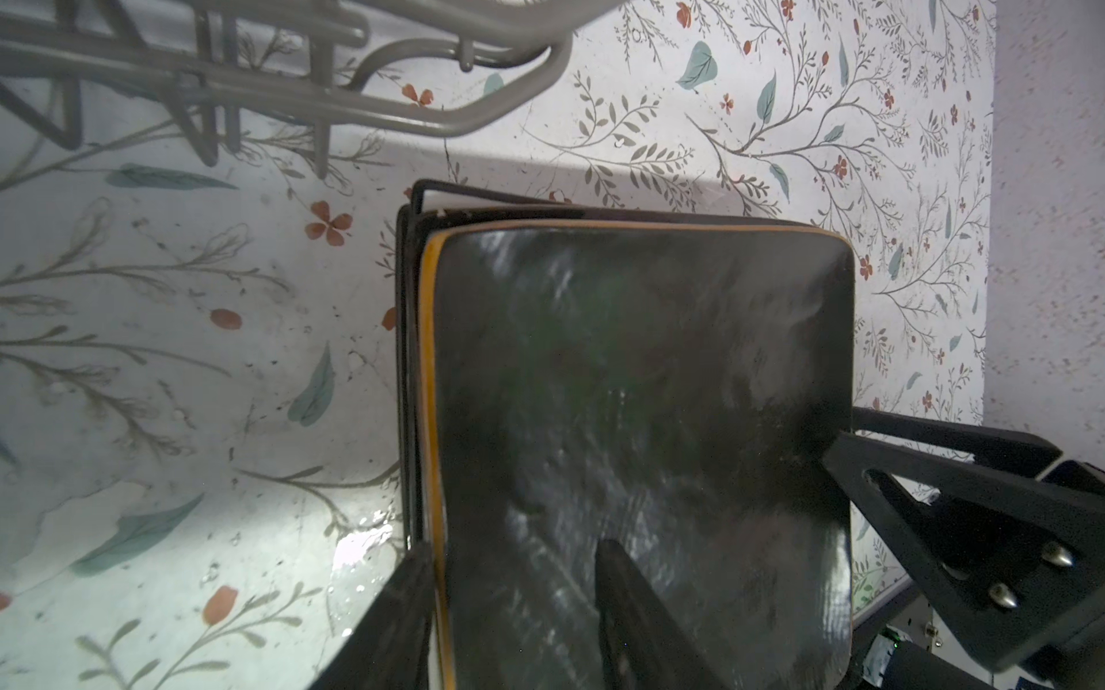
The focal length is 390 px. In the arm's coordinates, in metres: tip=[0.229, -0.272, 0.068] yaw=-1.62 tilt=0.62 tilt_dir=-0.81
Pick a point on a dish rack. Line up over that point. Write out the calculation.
Dish rack: at (197, 73)
Going straight down, the gripper lands at: (489, 532)
Gap right in the image ~ -0.073 m
Gap up in the image ~ 0.126 m
Image right, in the arm's axes = (cos(yaw), sin(yaw)) = (cos(-1.62), sin(-1.62)) = (-0.049, -0.999)
Image up, in the arm's axes = (-sin(yaw), cos(yaw)) = (0.999, -0.049)
Move = gap right * image right + gap up * image up = -0.073 * (-0.049, -0.999) + 0.126 * (0.999, -0.049) = (0.129, 0.067) m
New position = tip + move = (0.229, -0.272) + (0.129, 0.067) = (0.358, -0.205) m
Distance to move = sqrt(0.129**2 + 0.067**2) = 0.145 m
Lined up to begin with (within 0.02 m)? 0.145 >= 0.02, so no
